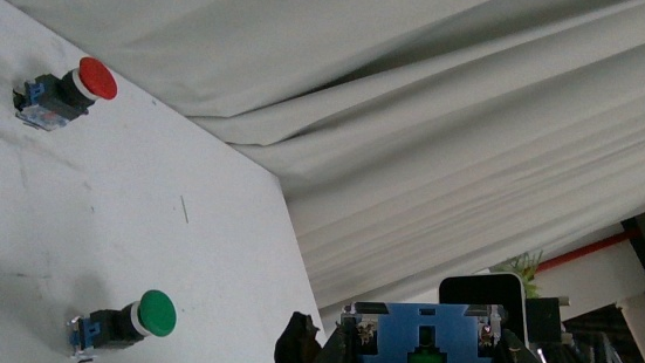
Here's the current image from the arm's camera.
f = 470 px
The green button at pixel 157,314: how wide (centimeters)? 3 cm
How far would I have to move to get from the red button at pixel 97,77 to the green button at pixel 157,314 in a straight line (centimeters)? 21 cm
